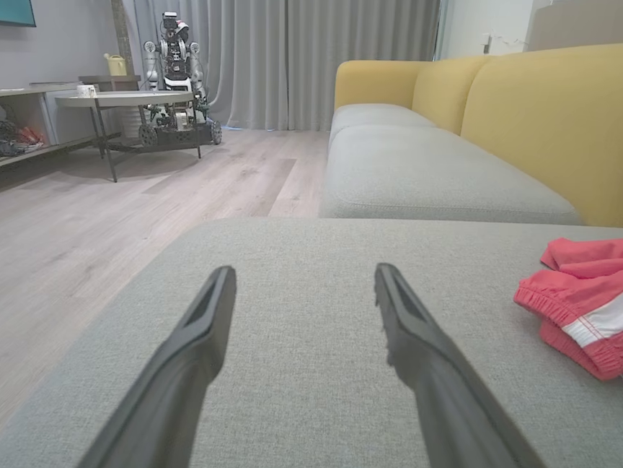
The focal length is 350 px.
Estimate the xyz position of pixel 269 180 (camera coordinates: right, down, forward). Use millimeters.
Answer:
(-255, -321, 2082)

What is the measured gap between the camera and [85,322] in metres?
0.937

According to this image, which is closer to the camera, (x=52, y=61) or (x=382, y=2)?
(x=52, y=61)

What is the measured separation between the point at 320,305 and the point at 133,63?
3.653 metres

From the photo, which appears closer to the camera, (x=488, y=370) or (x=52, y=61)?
(x=488, y=370)

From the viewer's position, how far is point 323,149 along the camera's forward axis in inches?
114.01

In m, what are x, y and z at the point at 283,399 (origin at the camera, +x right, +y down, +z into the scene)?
(-0.022, 0.125, 0.271)

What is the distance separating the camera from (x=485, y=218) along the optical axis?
0.753 m

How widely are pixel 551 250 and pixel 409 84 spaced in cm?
264.0

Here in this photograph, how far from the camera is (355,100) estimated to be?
112.64 inches

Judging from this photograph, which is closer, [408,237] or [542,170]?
[408,237]

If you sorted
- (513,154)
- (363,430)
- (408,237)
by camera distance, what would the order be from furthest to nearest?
(513,154) > (408,237) > (363,430)

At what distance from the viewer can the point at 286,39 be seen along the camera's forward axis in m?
3.484

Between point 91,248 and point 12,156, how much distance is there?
1.144m

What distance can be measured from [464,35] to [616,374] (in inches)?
116.16

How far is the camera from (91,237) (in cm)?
137.7

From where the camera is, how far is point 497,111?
1284 millimetres

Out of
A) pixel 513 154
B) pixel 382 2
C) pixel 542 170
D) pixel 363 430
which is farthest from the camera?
pixel 382 2

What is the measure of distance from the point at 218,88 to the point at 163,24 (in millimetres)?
1193

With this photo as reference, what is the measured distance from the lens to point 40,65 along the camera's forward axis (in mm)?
2332

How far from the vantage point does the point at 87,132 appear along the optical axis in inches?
92.18

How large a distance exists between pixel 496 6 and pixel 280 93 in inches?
87.54

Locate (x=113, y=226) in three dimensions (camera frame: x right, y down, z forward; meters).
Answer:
(-0.845, -0.032, 1.466)
